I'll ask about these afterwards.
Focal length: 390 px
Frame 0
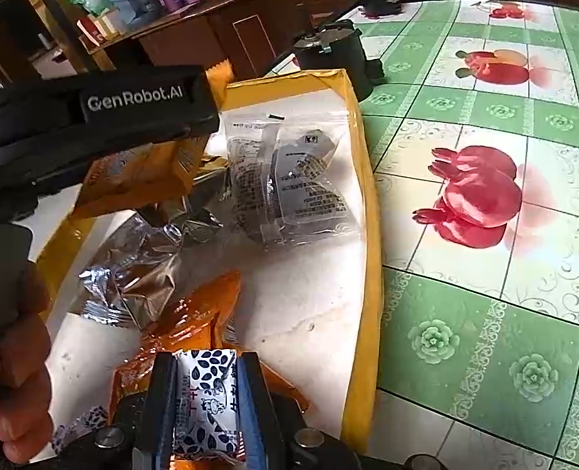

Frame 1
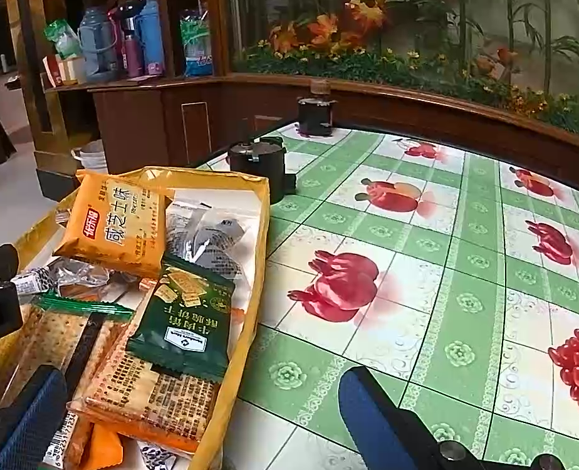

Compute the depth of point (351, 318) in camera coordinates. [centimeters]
26.7 cm
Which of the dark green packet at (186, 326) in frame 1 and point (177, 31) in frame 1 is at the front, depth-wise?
The dark green packet at (186, 326) in frame 1
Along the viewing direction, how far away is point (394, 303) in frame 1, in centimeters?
28.1 cm
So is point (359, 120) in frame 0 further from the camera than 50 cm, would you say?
No
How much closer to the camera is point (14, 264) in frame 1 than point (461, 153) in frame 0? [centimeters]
6.7 cm
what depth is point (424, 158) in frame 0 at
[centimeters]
23.7 cm
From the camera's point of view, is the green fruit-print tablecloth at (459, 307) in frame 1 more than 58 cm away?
No
